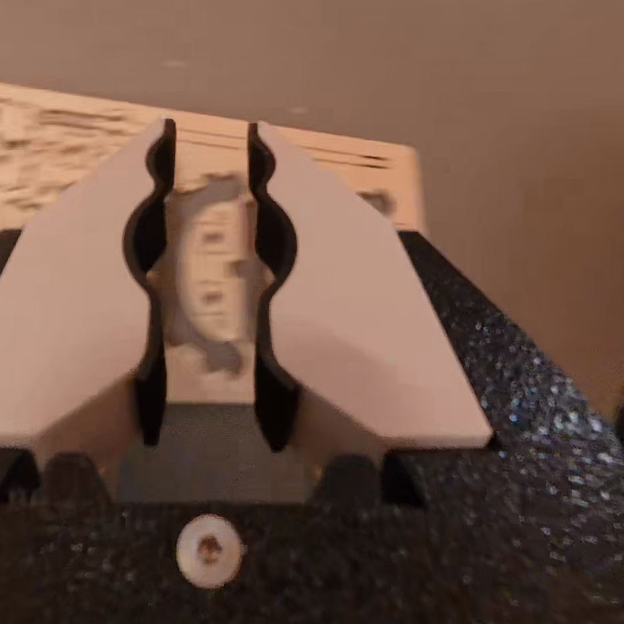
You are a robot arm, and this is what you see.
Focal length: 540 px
Query: how far away is the wooden parts sheet seen at (2,181) from the camera in this shot
Reply in plain English.
Result: The depth is 13.9 cm.
Query: What's the z-distance of the surface at (543,30) from the camera? Reply in plain English.
Result: About 24.5 cm.
Query: what is distance of the surface at (206,36) to the camera
Reply in plain English.
Result: 17.1 cm or so.
